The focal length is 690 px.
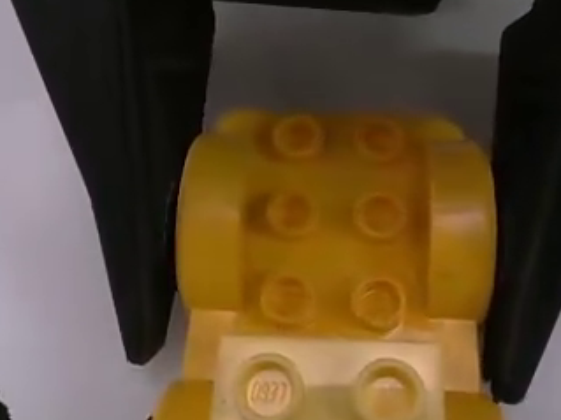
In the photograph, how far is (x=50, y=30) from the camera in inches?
4.02

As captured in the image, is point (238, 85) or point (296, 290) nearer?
point (296, 290)

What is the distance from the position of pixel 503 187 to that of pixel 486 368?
0.032m

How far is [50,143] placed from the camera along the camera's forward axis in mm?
163

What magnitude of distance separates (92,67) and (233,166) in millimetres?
29

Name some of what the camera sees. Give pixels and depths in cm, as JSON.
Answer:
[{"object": "studded car", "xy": [329, 398], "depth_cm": 9.8}]

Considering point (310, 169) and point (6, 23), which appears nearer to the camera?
point (310, 169)

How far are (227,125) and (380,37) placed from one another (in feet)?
0.195

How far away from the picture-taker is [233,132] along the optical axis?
127 millimetres

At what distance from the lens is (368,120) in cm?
12.3

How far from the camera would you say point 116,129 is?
10.8 centimetres

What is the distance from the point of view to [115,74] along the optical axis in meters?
0.104

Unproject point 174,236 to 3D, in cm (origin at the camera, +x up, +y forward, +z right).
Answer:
(-0.5, 12.5, -1.9)

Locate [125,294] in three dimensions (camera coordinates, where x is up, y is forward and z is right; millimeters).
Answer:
(-14, 121, -27)

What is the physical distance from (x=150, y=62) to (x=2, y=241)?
68 millimetres

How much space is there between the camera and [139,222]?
0.115 metres

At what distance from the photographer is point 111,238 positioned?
0.117 m

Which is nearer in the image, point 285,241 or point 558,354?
point 285,241
